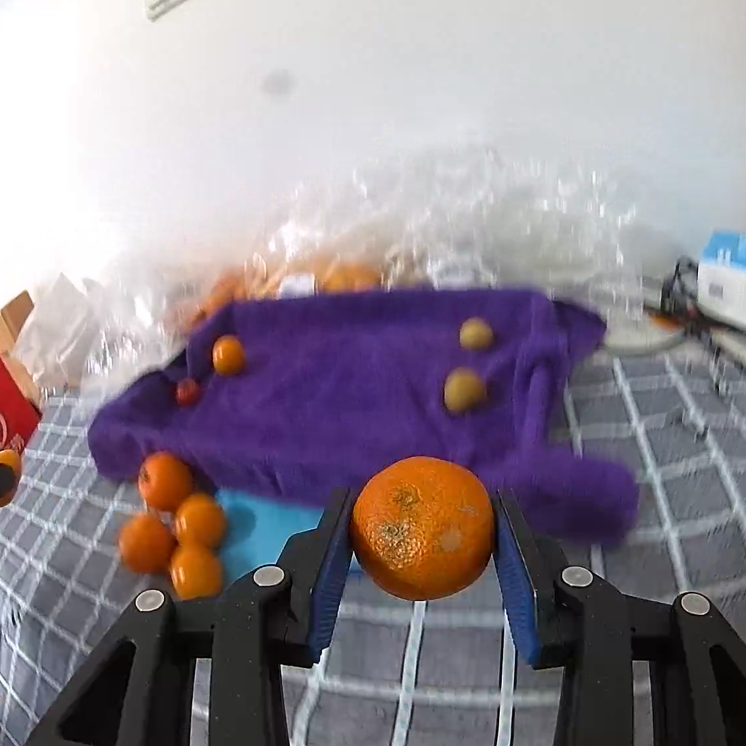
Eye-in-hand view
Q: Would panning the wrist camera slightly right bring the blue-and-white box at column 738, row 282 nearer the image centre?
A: Yes
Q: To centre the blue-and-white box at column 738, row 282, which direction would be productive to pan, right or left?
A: Right
